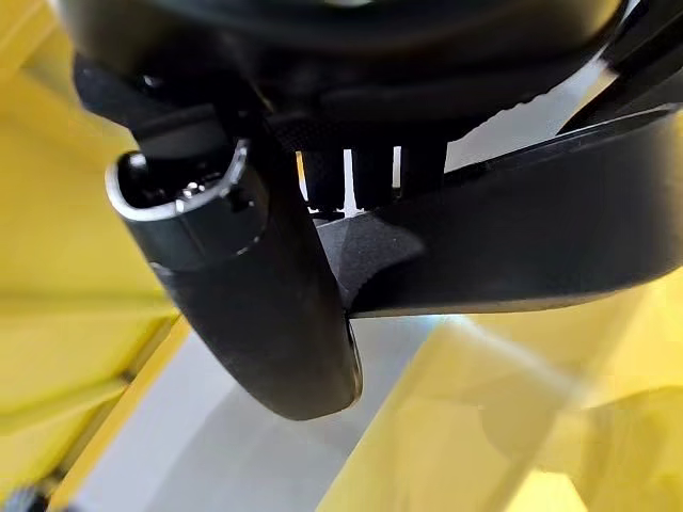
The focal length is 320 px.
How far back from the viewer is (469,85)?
6.2 centimetres

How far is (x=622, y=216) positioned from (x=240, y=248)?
8.4 centimetres

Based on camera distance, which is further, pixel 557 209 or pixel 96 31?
pixel 557 209

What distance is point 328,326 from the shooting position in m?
0.08

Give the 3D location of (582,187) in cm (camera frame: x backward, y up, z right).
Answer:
(-7.2, 1.8, 5.4)

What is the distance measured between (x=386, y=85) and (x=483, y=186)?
0.119 ft

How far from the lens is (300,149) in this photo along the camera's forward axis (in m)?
0.08

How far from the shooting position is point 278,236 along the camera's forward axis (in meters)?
0.07

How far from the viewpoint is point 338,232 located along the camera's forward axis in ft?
0.34

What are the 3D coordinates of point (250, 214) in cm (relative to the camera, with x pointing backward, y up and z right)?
(-6.0, 1.0, -1.7)

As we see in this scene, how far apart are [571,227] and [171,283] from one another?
0.09 m

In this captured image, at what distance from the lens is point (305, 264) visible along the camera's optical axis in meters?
0.07

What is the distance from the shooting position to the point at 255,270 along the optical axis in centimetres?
6.5

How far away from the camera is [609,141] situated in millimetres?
67

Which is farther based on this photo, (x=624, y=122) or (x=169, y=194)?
(x=624, y=122)

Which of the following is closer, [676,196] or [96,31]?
[96,31]

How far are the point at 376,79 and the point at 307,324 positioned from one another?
0.05m

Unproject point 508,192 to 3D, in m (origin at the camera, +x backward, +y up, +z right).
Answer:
(-0.077, 0.018, 0.040)

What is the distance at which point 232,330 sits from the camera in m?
0.07

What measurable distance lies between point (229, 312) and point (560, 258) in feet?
0.26
